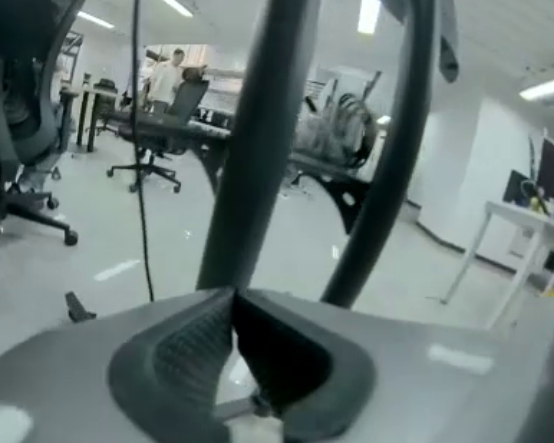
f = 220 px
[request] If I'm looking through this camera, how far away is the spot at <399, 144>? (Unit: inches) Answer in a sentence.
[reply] It's about 9.8 in away.
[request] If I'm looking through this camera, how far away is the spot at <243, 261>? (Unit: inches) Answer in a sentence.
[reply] It's about 7.2 in away.
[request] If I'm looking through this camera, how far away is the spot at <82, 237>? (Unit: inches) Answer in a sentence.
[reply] It's about 29.3 in away.
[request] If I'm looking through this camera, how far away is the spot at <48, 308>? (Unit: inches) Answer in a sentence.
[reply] It's about 16.6 in away.
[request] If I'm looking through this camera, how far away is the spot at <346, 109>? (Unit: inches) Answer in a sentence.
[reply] It's about 12.3 in away.
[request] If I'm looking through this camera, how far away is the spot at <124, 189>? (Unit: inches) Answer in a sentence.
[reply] It's about 51.4 in away.
